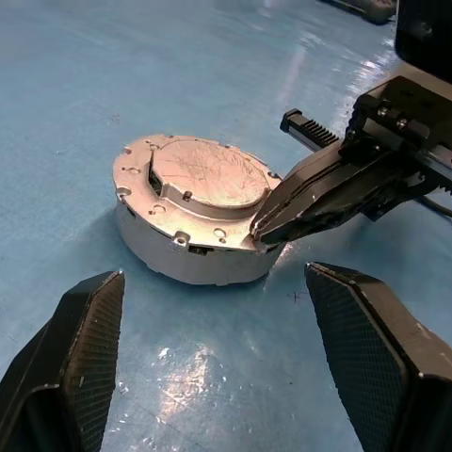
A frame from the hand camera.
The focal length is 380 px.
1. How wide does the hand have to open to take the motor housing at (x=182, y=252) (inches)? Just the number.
2.7
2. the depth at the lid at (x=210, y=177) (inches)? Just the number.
7.1
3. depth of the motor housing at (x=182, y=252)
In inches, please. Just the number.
6.4
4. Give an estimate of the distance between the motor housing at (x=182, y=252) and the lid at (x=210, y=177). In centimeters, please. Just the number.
4.1
